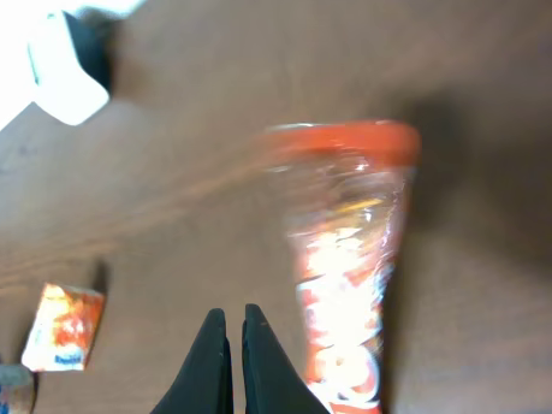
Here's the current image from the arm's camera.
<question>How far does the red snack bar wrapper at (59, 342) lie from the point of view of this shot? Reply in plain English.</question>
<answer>The camera is separated from the red snack bar wrapper at (59, 342) by 35.2cm.</answer>
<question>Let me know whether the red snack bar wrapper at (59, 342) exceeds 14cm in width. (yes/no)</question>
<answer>no</answer>
